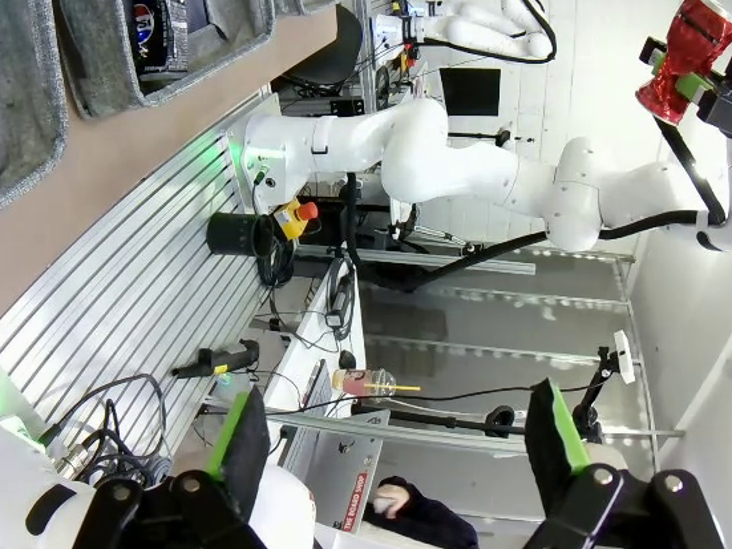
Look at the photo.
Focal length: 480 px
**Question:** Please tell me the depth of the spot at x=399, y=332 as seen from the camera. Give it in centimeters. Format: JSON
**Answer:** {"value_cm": 362.6}

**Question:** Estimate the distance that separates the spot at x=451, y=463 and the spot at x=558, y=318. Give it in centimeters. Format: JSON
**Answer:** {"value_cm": 142.0}

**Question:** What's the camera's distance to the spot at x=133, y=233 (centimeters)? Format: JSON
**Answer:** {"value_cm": 65.6}

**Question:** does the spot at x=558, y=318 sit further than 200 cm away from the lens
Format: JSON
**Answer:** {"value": true}

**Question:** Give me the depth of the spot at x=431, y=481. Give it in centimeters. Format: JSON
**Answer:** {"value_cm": 272.1}

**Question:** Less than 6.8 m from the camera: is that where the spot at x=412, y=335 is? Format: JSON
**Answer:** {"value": true}

